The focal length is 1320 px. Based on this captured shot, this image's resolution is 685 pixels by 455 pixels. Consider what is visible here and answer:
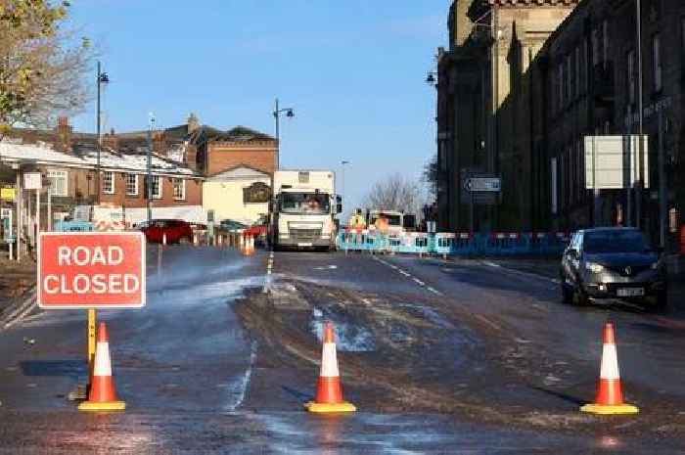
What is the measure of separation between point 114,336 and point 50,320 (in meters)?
3.63

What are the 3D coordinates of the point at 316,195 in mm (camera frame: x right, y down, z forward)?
(-1036, -1290, 52781)

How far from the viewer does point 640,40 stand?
46406mm

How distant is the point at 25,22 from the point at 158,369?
10.1 metres

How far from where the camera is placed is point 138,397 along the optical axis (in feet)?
46.8

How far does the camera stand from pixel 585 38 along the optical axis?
61.9 metres

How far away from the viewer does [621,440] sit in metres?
11.1

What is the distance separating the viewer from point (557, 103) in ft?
235

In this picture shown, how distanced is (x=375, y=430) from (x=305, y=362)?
234 inches

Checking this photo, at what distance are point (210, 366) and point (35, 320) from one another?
331 inches

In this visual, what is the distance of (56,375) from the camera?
16.4m

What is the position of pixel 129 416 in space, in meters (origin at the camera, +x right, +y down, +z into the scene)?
(-2.03, 1.80, 12.62)

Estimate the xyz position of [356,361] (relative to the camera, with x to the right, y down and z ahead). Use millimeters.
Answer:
(192, 1811, 17844)

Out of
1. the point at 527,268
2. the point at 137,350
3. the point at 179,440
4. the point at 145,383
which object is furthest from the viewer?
the point at 527,268

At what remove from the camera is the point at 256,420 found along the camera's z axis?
12.4 meters

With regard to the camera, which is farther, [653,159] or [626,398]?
[653,159]

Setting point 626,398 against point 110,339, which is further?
point 110,339

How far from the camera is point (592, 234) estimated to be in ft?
93.9

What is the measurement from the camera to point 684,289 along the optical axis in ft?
109

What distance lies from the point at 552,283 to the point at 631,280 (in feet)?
29.9

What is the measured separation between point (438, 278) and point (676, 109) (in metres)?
14.0

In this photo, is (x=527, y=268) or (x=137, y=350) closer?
(x=137, y=350)

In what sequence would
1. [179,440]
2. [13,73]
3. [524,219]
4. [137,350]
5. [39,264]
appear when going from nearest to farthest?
[179,440]
[39,264]
[137,350]
[13,73]
[524,219]
